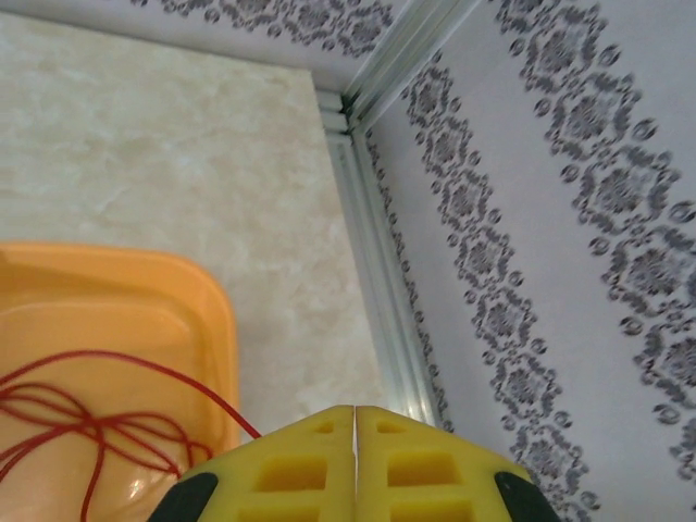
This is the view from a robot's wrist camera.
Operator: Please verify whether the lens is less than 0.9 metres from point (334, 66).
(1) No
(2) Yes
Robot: 2
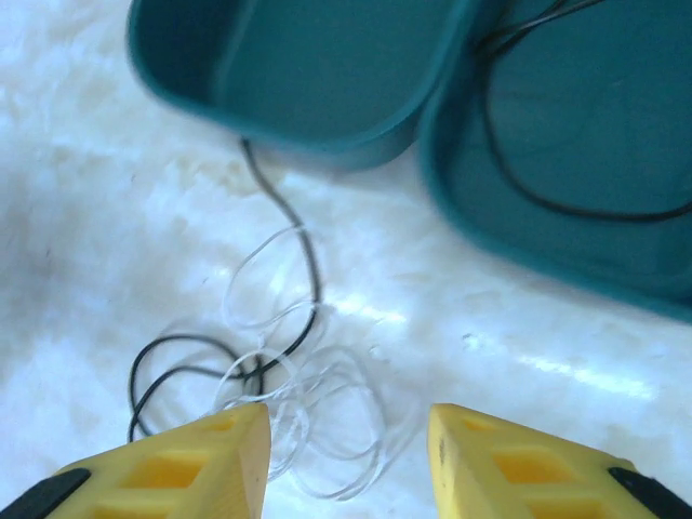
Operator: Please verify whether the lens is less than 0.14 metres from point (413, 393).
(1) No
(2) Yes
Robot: 1
